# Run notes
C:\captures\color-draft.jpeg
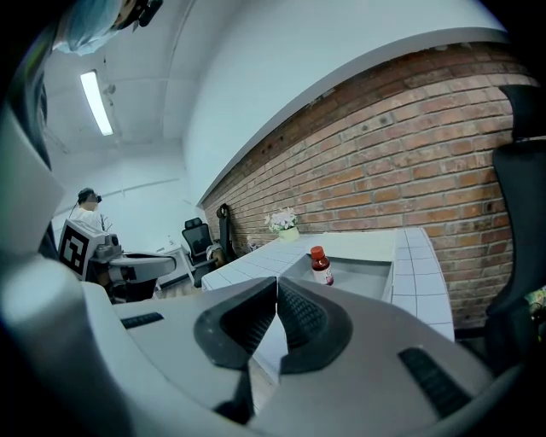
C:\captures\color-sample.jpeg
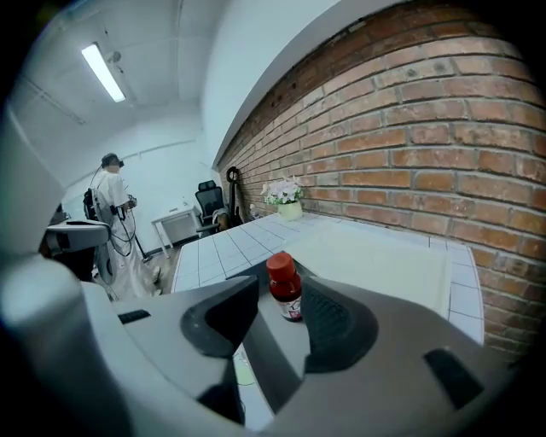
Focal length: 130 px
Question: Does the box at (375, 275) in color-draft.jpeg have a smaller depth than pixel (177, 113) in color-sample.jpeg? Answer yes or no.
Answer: yes

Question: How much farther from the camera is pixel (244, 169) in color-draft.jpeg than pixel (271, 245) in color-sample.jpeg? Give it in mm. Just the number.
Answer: 724

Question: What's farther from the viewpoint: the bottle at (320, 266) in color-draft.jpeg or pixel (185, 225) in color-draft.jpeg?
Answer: pixel (185, 225) in color-draft.jpeg

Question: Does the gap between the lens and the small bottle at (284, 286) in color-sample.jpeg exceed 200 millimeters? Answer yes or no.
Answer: no

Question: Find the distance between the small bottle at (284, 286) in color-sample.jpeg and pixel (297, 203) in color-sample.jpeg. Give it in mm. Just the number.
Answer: 462

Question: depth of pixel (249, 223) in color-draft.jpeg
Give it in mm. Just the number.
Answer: 1293

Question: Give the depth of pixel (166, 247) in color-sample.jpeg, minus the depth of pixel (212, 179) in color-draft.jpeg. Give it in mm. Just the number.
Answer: 978

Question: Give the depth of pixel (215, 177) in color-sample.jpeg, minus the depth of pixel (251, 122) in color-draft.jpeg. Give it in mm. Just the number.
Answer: 2004

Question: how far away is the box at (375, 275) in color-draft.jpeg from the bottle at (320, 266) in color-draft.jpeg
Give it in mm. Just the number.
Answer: 139

